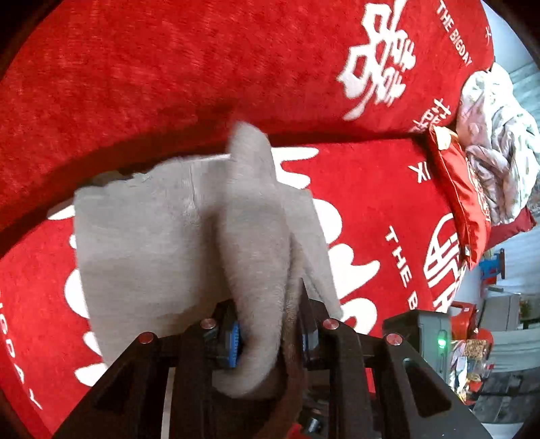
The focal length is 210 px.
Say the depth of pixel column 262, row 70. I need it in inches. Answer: approximately 4.6 inches
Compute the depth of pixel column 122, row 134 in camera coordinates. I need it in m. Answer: approximately 0.105 meters
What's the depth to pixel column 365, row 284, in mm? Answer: approximately 245 millimeters
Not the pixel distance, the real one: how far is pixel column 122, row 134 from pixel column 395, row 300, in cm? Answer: approximately 37.2 centimeters
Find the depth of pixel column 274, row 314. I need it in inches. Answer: approximately 4.0 inches
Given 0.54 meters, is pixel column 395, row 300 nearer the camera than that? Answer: yes
